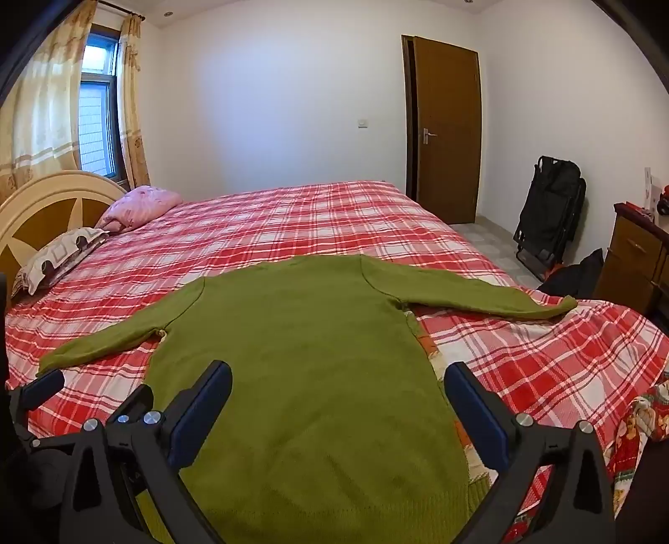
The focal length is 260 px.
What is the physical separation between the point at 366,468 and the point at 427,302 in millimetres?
252

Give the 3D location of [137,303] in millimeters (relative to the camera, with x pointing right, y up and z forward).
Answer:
(-437, -35, 436)

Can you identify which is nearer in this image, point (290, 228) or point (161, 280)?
point (161, 280)

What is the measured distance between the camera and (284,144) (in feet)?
6.581

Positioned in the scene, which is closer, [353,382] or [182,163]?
[353,382]

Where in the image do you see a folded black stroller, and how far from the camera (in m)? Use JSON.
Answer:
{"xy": [551, 209], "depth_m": 1.248}

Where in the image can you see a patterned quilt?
[644, 414]

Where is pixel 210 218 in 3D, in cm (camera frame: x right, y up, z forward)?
(-52.1, 28.2, 94.4)

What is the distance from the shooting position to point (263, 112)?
1.819 metres

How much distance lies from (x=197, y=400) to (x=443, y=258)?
1.725 feet

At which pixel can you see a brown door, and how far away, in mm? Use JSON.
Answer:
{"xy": [447, 125], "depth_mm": 1900}

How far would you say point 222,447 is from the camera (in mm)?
203

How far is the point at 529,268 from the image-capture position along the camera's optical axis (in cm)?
164.2

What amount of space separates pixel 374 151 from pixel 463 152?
908 mm

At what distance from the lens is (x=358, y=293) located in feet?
1.342

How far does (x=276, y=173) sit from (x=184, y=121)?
1.084m

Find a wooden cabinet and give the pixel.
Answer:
(635, 255)

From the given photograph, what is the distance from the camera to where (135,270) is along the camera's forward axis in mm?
578

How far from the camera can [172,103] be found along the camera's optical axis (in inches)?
60.96

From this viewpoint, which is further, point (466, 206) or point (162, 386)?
point (466, 206)

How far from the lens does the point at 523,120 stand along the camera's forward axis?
1437mm
